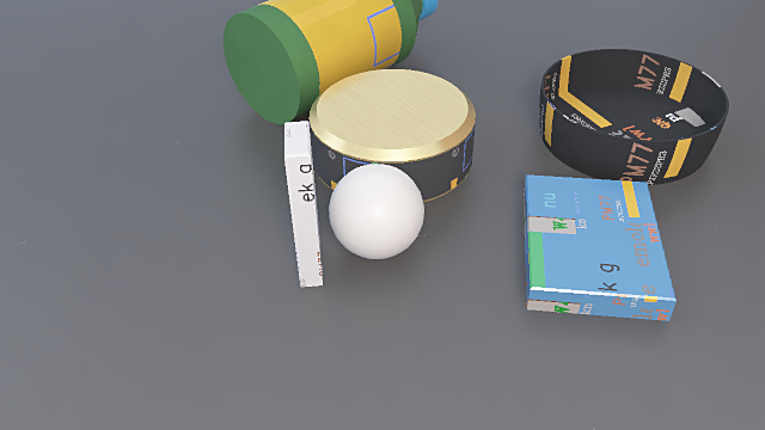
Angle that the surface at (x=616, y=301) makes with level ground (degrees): 88
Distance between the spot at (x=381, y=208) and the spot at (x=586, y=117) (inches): 6
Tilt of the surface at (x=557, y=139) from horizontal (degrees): 84
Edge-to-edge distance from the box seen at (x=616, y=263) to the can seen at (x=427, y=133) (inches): 1
